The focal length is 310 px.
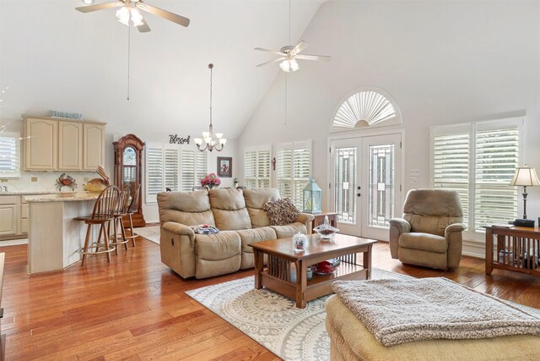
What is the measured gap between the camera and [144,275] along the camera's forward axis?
390 cm

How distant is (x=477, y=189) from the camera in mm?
4680

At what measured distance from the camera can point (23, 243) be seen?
18.6 ft

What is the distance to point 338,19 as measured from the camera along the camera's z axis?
253 inches

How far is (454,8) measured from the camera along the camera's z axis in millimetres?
4828

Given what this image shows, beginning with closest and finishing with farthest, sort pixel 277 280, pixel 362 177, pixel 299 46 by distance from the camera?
pixel 277 280 < pixel 299 46 < pixel 362 177

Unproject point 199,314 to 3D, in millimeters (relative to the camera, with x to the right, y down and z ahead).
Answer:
(-632, 1196, 2820)

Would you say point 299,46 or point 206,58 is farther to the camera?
point 206,58

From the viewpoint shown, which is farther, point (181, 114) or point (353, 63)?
point (181, 114)

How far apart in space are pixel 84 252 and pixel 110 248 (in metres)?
0.62

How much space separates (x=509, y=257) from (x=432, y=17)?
12.4 feet

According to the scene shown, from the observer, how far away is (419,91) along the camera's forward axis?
5.30 meters

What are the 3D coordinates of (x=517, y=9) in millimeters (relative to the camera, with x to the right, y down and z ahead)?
(3357, -2310, 4262)

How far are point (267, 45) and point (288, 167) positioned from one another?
2867 millimetres

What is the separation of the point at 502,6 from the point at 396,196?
10.3ft

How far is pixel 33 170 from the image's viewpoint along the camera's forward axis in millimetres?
6207

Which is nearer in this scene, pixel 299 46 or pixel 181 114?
pixel 299 46

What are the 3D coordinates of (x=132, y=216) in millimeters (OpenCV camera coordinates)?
(-3189, 824, 7312)

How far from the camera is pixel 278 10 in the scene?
21.2 ft

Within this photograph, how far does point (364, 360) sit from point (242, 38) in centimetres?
666

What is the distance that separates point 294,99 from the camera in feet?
24.8

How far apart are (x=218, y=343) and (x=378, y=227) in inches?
171

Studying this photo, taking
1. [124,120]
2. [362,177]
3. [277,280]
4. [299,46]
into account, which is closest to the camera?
[277,280]
